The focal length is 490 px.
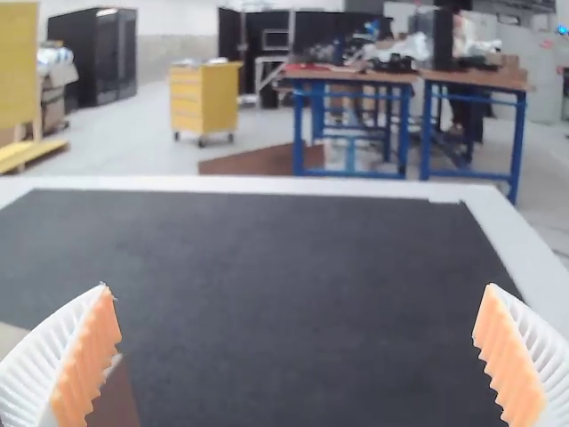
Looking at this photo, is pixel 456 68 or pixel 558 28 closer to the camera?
pixel 456 68

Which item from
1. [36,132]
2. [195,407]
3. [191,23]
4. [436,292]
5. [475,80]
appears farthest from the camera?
[191,23]

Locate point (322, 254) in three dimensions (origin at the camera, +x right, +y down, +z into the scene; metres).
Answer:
(0.045, 0.045, 0.719)

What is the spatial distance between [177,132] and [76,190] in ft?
13.99

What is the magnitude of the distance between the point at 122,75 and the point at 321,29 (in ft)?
10.41

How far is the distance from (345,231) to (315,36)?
5.59 metres

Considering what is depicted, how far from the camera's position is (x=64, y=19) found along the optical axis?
598.8 centimetres

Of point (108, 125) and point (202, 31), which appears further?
point (202, 31)

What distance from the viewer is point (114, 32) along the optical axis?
252.76 inches

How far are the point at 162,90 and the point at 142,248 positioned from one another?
7.66 metres

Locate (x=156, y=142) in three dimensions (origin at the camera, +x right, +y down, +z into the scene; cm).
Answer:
(-144.0, -86.7, 499.8)

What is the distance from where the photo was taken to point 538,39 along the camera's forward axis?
20.994ft

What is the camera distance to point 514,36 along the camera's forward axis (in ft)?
21.42

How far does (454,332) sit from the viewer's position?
0.51m

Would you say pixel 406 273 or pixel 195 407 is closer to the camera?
pixel 195 407

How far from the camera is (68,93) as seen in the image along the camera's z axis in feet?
21.14

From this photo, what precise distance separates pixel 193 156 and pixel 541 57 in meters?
5.75

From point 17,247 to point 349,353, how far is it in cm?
59.4

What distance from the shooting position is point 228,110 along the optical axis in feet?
16.06

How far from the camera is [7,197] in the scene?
1.01 m

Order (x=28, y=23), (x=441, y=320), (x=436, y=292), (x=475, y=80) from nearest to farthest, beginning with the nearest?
(x=441, y=320) → (x=436, y=292) → (x=475, y=80) → (x=28, y=23)

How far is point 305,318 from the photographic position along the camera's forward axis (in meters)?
0.56

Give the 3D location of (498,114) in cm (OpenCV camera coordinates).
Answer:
(309.0, -164.4, 656.6)
